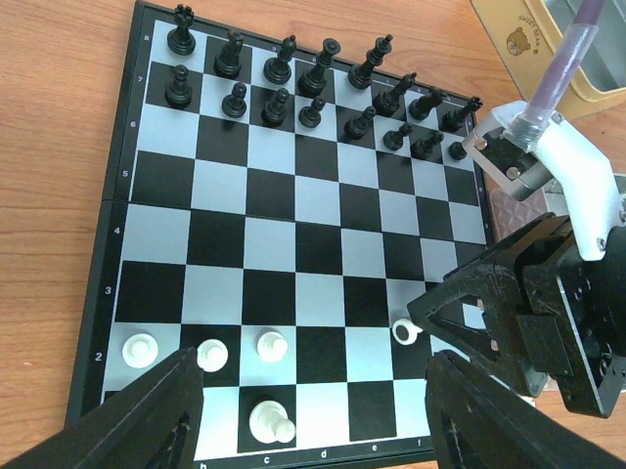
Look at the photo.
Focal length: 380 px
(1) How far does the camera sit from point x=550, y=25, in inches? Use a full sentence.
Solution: The camera's distance to point x=550, y=25 comes out to 14.2 inches.
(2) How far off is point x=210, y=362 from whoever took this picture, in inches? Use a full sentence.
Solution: The distance from the camera to point x=210, y=362 is 7.5 inches.
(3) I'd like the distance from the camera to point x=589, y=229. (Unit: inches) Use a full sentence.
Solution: The depth of point x=589, y=229 is 6.1 inches.
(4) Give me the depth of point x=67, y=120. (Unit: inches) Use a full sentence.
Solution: Point x=67, y=120 is at a depth of 8.7 inches.
